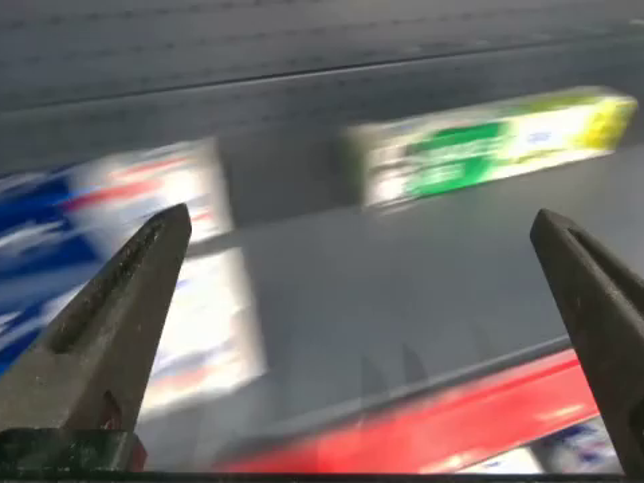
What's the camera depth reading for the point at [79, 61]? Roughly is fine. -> 0.31 m
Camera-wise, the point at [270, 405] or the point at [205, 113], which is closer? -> the point at [270, 405]
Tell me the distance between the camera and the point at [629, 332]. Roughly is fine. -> 0.08 m
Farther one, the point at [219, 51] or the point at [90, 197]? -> the point at [219, 51]
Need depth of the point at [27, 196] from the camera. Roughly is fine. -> 0.27 m
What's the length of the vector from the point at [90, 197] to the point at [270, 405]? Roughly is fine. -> 0.17 m
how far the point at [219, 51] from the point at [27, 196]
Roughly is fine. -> 0.17 m
